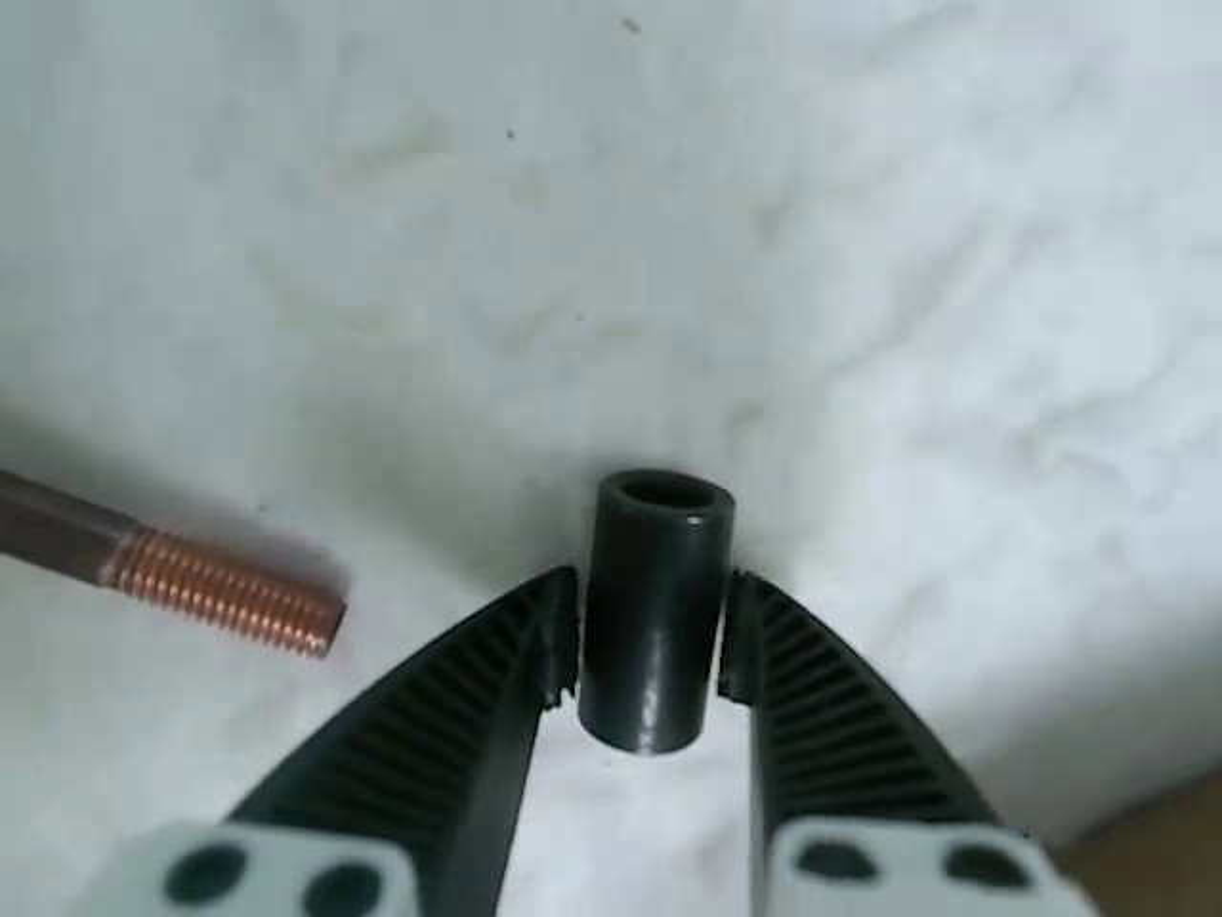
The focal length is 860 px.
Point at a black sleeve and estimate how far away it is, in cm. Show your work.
Location: (653, 575)
Endpoints: (638, 753), (670, 472)
Size in pixels = sqrt((670 - 638)^2 + (753 - 472)^2) = 283 px
Physical size: about 3.8 cm
Depth = focal length * physical size / size in pixels = 860 * 3.8 / 283 = 11.5 cm
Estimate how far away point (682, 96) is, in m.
0.103
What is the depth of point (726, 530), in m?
0.110
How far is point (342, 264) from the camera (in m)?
0.107
